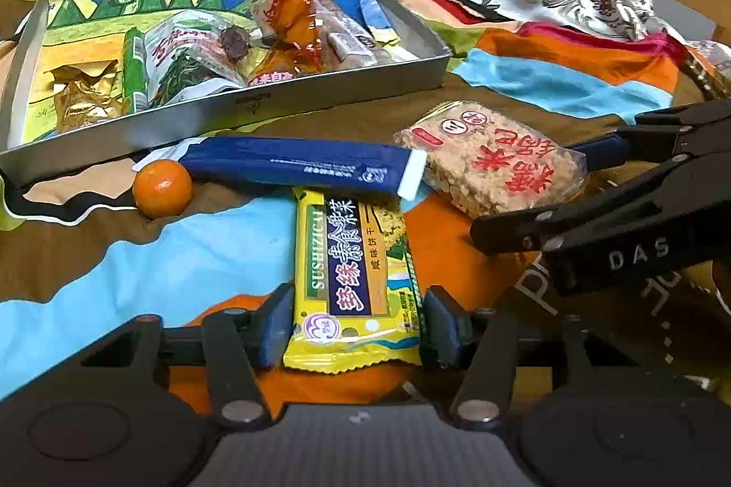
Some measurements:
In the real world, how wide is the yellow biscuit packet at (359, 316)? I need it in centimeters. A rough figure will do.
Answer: Approx. 5 centimeters.
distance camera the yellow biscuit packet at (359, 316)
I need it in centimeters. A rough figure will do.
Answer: Approx. 14 centimeters.
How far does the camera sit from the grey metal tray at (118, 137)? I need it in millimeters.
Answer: Approx. 215 millimeters.
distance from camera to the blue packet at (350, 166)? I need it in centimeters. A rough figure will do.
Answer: Approx. 19 centimeters.
